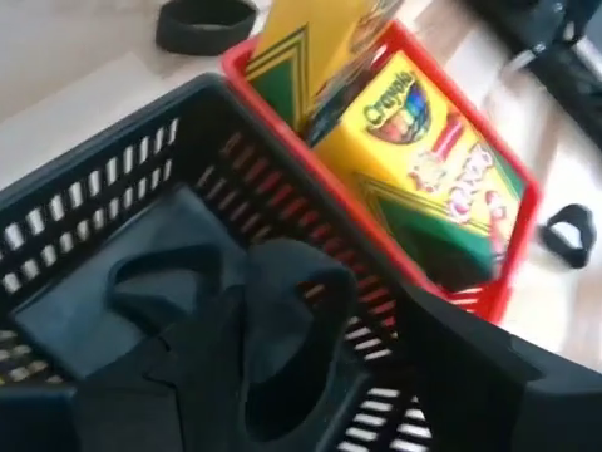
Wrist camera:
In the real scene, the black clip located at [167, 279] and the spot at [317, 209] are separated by 6.8 cm, point to point.
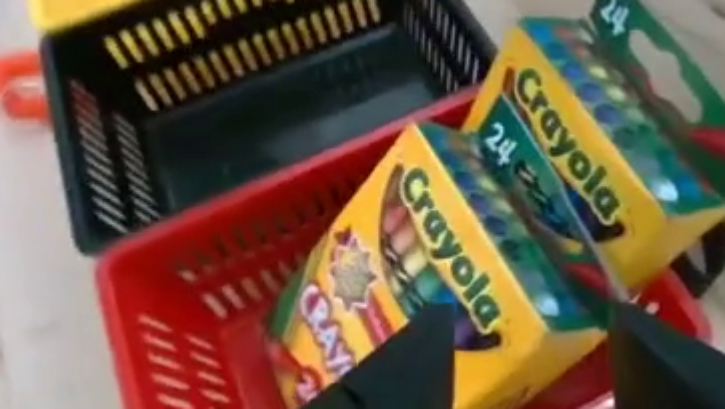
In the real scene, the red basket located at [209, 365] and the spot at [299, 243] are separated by 5.2 cm, point to point.
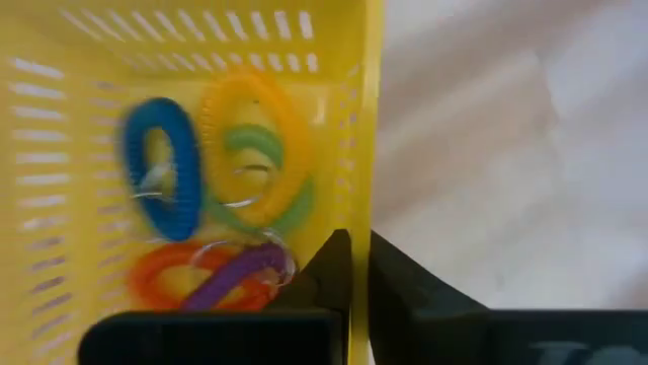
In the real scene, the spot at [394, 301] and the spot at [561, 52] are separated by 20.6 cm, point to point.
